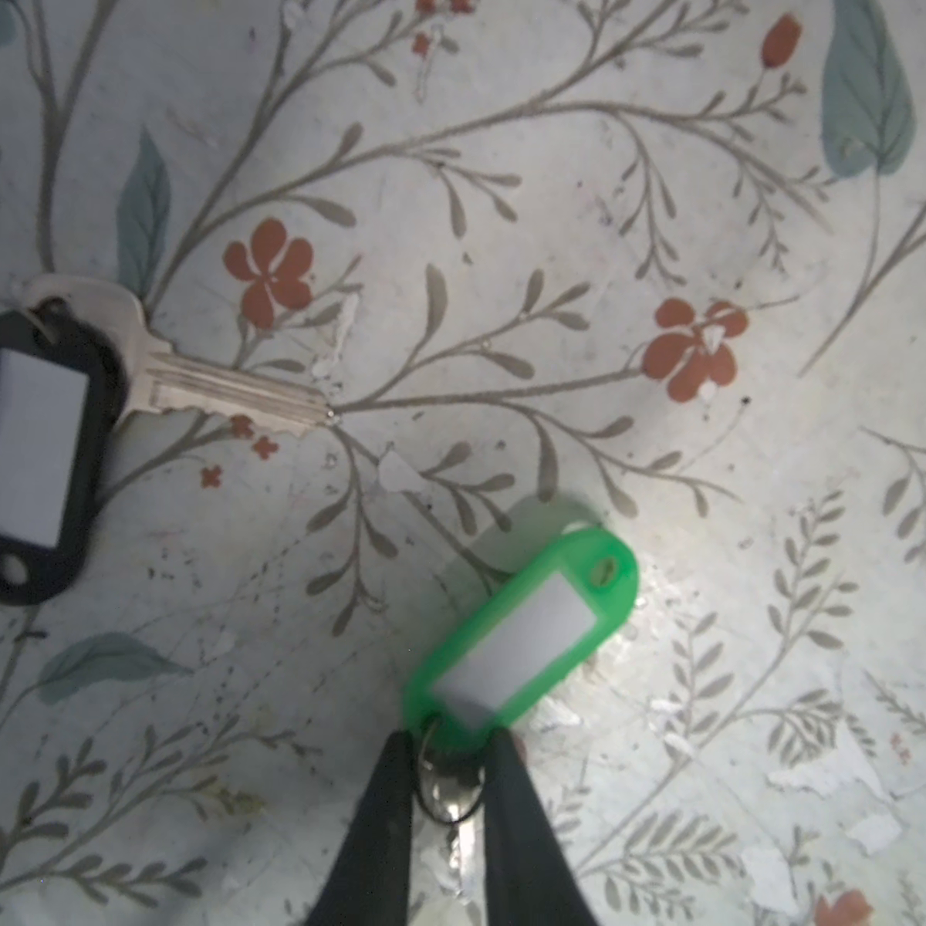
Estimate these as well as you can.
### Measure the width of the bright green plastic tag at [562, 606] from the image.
About 1.9 cm across.

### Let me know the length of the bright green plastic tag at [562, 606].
Around 4.4 cm, longest side.

